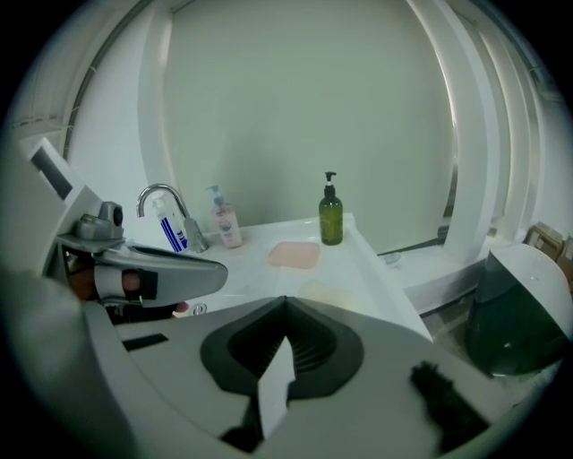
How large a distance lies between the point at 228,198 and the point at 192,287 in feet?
1.828

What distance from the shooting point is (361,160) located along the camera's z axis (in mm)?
498

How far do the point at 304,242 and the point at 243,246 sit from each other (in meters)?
0.183

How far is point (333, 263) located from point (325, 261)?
19mm

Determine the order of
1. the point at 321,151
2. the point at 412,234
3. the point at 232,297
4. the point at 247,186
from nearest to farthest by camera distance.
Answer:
the point at 232,297 → the point at 321,151 → the point at 247,186 → the point at 412,234

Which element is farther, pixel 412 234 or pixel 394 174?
pixel 412 234

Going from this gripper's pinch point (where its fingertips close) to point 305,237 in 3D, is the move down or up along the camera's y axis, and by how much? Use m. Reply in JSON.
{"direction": "up", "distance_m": 0.032}

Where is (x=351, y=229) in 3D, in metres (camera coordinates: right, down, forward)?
(0.175, 0.000, 0.352)

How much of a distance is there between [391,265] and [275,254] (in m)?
0.672

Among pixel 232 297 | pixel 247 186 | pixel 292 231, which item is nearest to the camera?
pixel 232 297

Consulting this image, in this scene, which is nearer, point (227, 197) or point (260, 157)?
point (260, 157)

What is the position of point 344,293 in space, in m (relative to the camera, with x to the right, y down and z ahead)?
(0.095, 0.107, 0.206)

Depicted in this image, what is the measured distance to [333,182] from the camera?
542 mm

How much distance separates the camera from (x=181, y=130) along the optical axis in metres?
0.454

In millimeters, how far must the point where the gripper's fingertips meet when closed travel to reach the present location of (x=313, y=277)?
168

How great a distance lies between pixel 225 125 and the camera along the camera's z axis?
1.494 ft

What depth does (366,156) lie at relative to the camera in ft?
1.601

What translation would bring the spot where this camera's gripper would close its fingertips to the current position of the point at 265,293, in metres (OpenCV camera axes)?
(-0.035, 0.066, 0.131)

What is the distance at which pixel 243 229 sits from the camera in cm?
42.6

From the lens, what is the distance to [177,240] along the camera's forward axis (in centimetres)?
40.1

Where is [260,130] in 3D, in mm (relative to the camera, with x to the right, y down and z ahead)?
(-112, -401, 467)

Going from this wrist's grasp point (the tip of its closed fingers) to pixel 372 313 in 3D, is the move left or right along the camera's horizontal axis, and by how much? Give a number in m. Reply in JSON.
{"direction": "right", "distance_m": 0.128}

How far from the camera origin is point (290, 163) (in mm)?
518

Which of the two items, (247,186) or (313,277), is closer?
(313,277)

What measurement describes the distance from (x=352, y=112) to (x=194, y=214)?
0.853 metres

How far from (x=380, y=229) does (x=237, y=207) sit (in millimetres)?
723

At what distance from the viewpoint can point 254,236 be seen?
0.422 m
